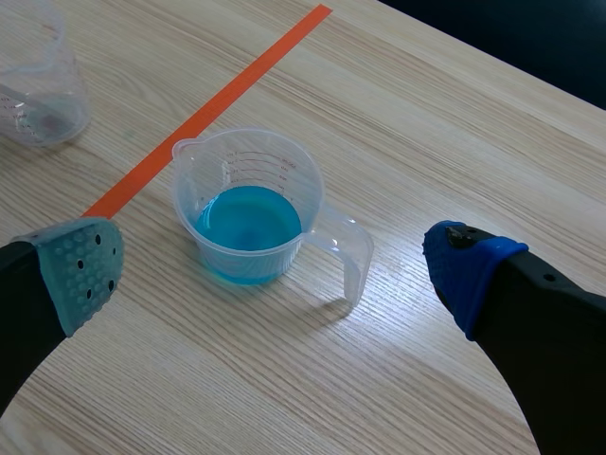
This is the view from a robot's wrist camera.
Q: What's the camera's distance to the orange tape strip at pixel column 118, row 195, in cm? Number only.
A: 31.1
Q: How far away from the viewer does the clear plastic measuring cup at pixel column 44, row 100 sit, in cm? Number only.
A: 28.2
